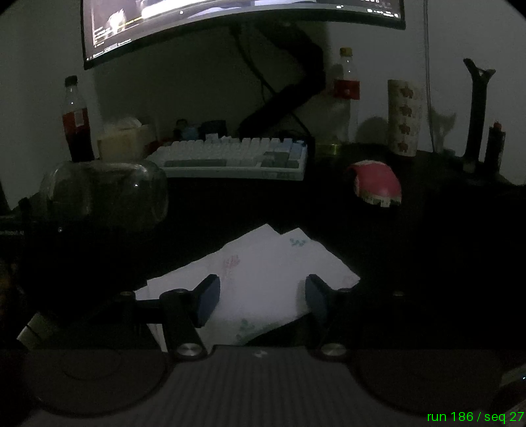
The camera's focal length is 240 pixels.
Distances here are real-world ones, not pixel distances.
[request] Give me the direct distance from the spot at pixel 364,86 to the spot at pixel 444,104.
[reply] 0.246 metres
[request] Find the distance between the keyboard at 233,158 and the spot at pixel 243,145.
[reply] 0.061 metres
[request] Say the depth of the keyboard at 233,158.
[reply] 0.383 metres
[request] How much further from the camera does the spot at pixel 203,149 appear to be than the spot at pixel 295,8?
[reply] 0.174 metres
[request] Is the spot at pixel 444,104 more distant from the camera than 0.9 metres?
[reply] No
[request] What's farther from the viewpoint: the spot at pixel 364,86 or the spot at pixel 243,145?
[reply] The spot at pixel 364,86
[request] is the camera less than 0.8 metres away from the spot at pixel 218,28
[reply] Yes
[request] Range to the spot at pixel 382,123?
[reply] 0.545 metres
